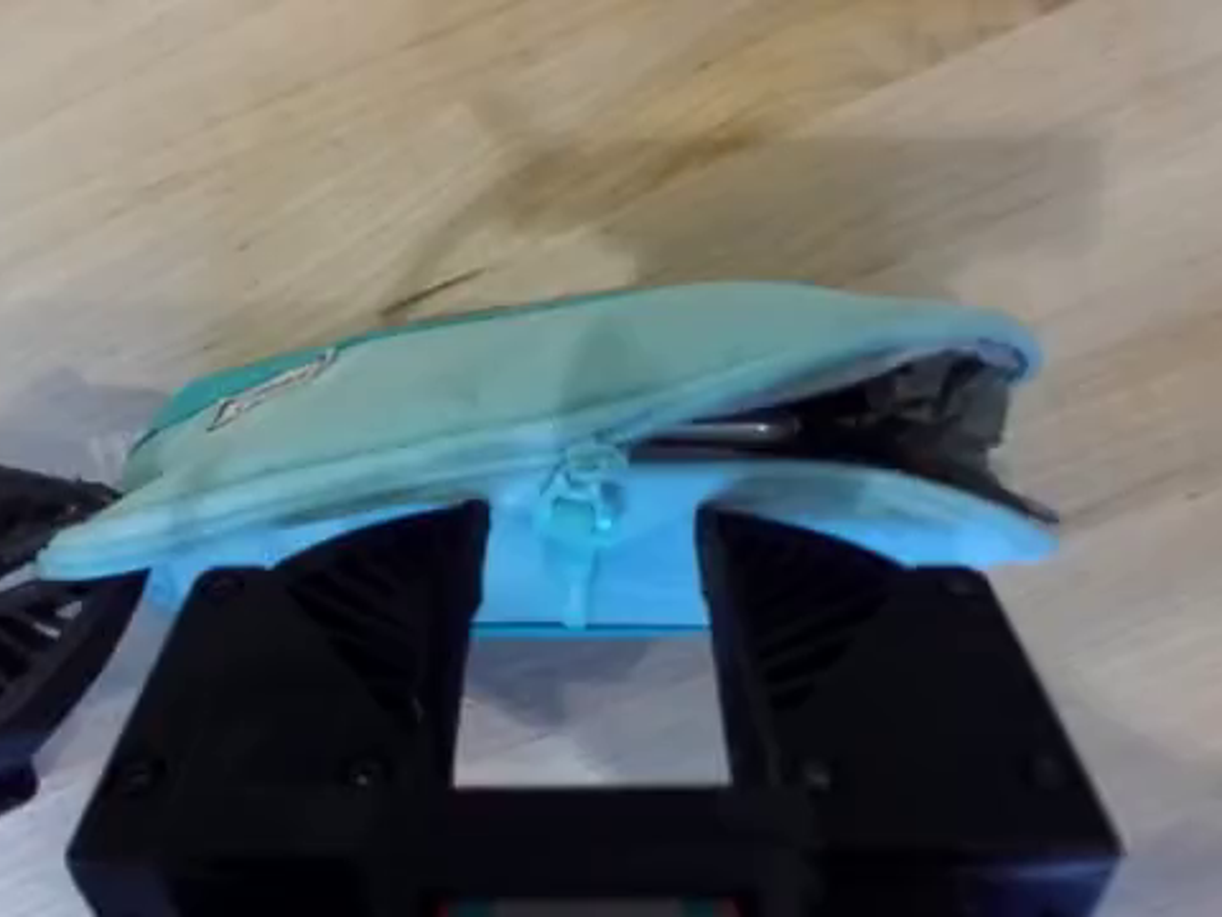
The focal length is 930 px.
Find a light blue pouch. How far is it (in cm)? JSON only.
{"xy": [510, 406], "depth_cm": 20.8}
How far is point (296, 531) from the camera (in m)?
0.210
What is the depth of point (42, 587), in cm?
20.0
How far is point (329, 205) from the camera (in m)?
0.273
